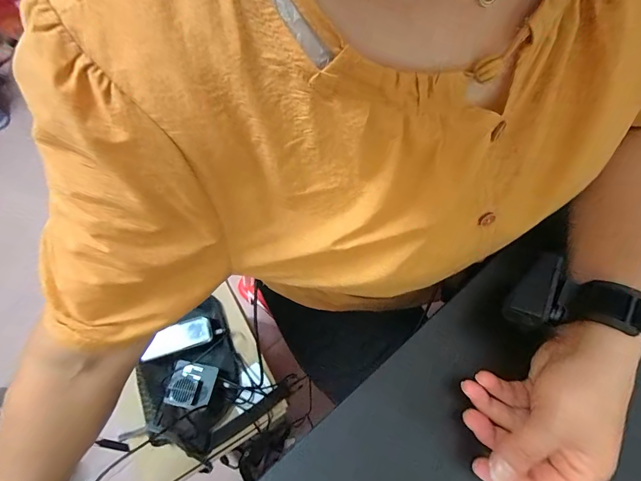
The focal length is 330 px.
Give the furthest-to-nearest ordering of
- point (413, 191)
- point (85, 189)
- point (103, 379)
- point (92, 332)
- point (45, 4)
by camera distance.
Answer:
point (103, 379) > point (92, 332) > point (413, 191) > point (85, 189) > point (45, 4)

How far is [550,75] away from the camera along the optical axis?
0.186m

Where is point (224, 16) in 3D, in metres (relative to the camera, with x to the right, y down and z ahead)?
(-0.043, -0.100, 0.147)

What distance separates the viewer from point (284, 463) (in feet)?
0.862

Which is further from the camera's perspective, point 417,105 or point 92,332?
point 92,332

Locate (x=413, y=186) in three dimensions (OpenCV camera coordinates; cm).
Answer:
(6.1, -3.6, 21.6)

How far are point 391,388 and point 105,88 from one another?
0.979ft

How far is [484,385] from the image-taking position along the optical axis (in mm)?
267

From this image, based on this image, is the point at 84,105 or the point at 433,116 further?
the point at 433,116

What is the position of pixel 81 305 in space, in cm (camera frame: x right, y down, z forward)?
(-16.7, 4.6, 23.0)

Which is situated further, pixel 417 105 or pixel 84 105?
pixel 417 105

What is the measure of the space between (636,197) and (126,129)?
38.1cm

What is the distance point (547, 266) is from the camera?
294 millimetres

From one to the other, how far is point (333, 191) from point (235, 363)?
1.717 ft

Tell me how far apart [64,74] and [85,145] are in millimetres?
30

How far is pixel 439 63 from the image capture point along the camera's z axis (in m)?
0.176

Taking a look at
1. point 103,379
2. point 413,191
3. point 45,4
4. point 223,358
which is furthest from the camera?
point 223,358

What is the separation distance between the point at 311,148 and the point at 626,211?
0.281m

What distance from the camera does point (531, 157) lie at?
0.725 feet

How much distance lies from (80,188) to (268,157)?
0.104 m

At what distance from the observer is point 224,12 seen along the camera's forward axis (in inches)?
5.75

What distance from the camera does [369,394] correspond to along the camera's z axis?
11.40 inches

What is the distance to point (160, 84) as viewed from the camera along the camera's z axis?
0.496 feet
